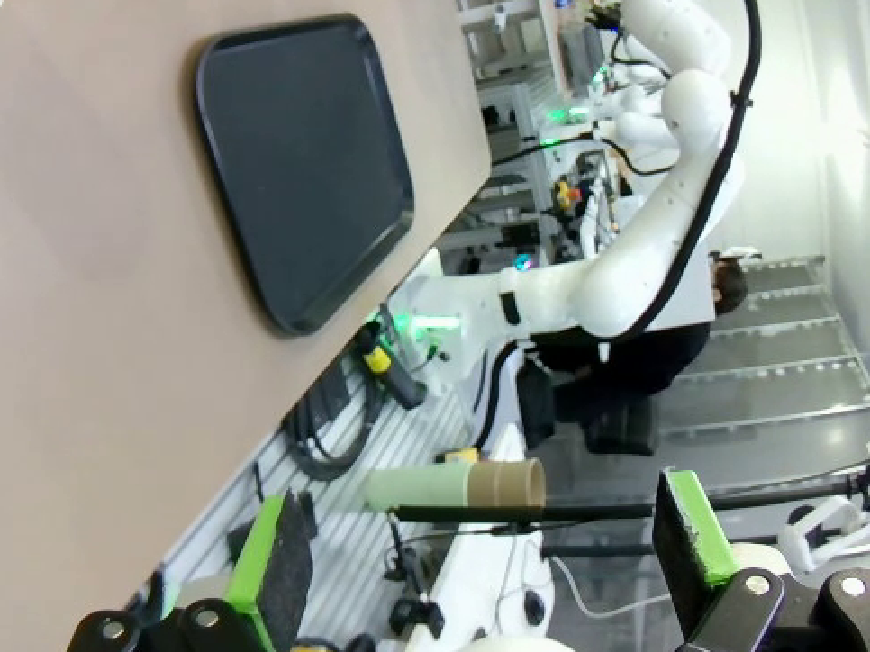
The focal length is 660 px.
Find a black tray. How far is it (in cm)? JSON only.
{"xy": [294, 108], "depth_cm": 59.4}
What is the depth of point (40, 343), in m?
0.320
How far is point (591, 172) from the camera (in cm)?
283.8
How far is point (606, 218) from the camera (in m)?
2.765
